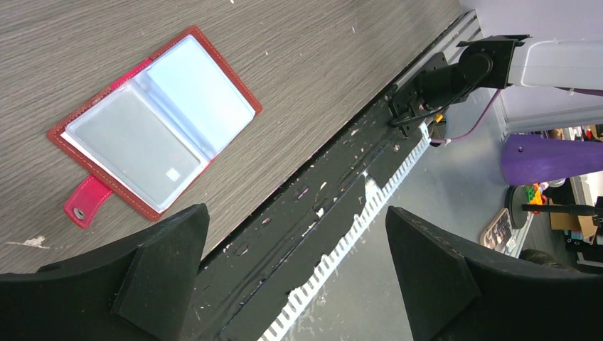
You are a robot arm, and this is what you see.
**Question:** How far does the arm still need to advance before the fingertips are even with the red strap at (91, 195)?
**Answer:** Approx. 5.7 cm.

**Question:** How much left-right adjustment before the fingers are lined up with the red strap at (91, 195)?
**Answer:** Left 16.0 cm.

